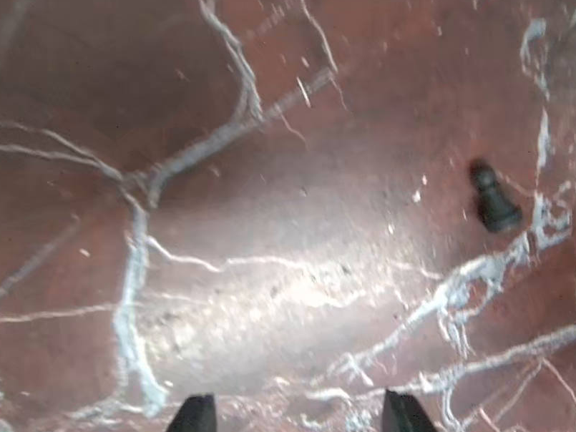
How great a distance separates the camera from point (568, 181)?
0.200 metres

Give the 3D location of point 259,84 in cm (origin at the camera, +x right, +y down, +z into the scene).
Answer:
(-1.0, -4.4, 16.7)

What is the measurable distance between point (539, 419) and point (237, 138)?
0.178m

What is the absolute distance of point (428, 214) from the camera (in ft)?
0.629

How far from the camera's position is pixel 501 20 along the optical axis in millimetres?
177

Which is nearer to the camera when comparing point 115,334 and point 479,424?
point 115,334

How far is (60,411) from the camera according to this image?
0.603 feet

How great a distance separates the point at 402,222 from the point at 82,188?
11.8cm

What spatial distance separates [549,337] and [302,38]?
6.36 inches

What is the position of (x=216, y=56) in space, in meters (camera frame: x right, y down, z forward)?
(-0.025, -0.053, 0.162)

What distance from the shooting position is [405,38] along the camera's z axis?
0.566 ft

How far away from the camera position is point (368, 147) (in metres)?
0.180

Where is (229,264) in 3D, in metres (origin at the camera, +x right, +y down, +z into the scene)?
(-0.021, 0.015, 0.182)

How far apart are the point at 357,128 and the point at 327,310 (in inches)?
2.65

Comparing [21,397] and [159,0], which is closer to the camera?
[159,0]

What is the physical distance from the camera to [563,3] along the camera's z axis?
180mm

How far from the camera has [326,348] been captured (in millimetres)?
197

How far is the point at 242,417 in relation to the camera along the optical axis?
198 mm

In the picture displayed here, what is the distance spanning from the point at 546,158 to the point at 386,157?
0.070 meters

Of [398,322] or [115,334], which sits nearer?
[115,334]

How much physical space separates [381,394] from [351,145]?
0.318ft

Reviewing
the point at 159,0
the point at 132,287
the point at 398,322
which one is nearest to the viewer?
the point at 159,0

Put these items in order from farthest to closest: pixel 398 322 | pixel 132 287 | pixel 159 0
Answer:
pixel 398 322, pixel 132 287, pixel 159 0
